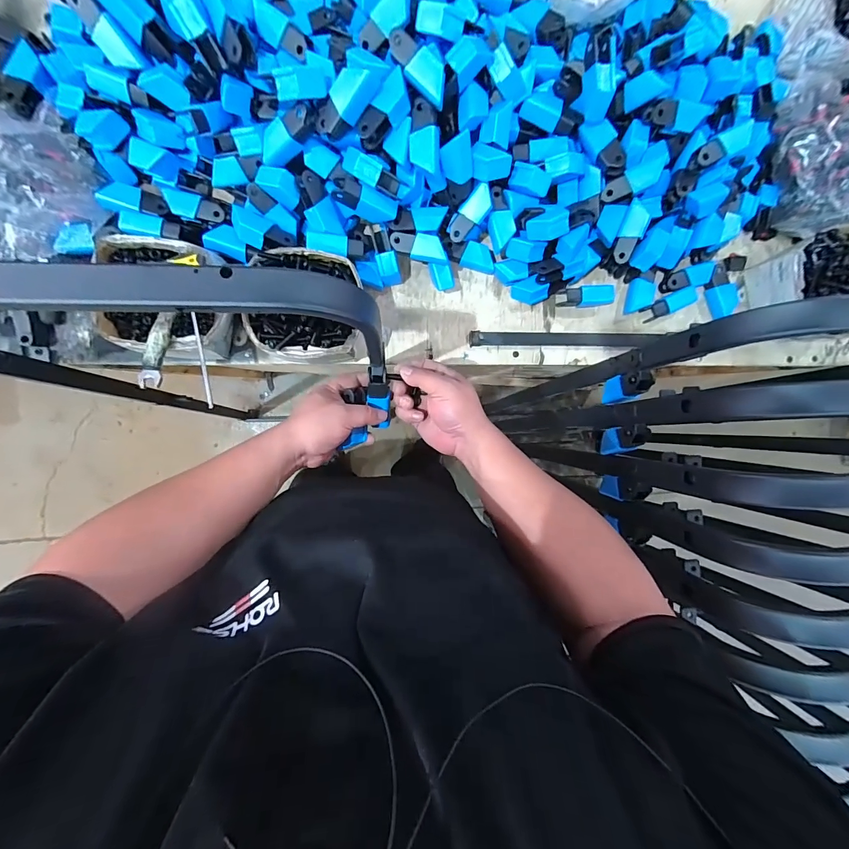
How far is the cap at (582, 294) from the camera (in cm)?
59.3
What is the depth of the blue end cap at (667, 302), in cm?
61.1
